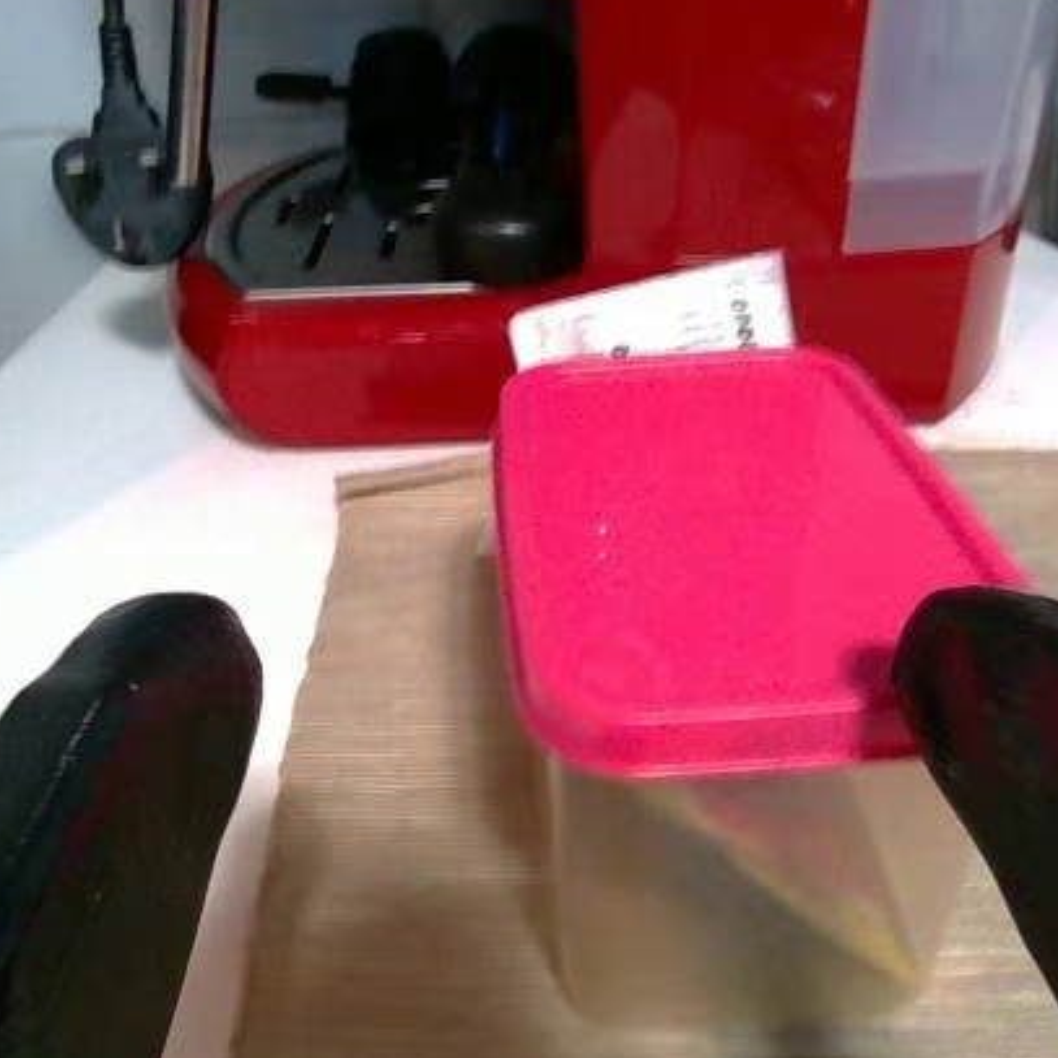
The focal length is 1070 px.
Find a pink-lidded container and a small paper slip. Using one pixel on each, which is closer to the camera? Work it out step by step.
Pink-lidded container: pixel (726, 526), depth: about 14.4 cm
Small paper slip: pixel (726, 305), depth: about 26.9 cm
Compare the depths: 14.4 < 26.9
Answer: pink-lidded container
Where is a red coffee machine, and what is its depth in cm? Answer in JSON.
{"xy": [814, 68], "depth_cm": 24.5}
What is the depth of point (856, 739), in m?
0.114
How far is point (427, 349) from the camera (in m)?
0.283
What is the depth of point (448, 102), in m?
0.421
